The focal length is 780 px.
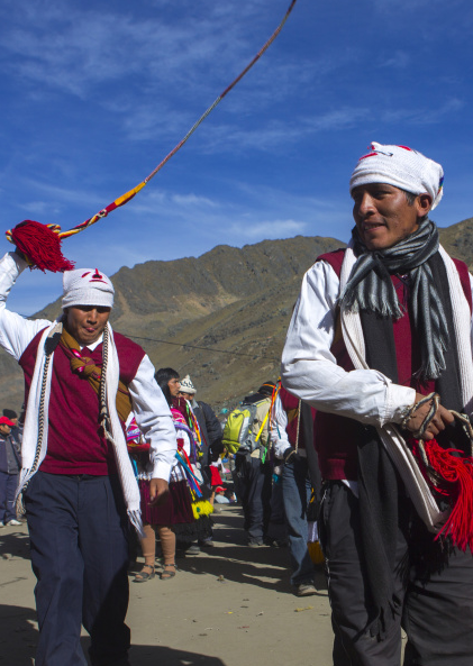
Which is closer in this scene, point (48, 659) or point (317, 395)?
point (317, 395)

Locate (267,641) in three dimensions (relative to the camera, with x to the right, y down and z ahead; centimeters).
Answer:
(20, 197, 494)

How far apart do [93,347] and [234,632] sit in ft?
7.57

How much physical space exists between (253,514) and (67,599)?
6.60m

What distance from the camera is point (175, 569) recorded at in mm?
7842

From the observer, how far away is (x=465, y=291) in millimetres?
2691

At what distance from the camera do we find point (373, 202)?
8.74ft

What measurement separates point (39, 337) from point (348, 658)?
8.08 feet

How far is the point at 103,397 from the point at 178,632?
2086 millimetres

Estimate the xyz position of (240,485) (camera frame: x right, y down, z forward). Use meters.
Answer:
(0.06, 2.15, 10.94)

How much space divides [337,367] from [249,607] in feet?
13.8

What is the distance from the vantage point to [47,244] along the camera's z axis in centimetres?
425

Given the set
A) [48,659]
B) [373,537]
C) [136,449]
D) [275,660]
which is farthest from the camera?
[136,449]

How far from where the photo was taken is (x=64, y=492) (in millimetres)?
4009

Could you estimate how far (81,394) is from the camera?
4.11m

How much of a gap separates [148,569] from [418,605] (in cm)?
539

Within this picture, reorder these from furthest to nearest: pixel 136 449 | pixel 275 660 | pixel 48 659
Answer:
pixel 136 449 → pixel 275 660 → pixel 48 659

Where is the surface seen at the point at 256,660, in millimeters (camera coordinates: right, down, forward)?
(117, 1909, 4495)

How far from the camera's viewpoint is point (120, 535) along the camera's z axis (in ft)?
13.6

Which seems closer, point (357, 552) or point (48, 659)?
point (357, 552)

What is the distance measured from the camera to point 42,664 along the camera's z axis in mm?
3710

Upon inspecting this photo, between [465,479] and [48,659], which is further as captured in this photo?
[48,659]

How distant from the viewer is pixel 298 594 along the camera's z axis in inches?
257
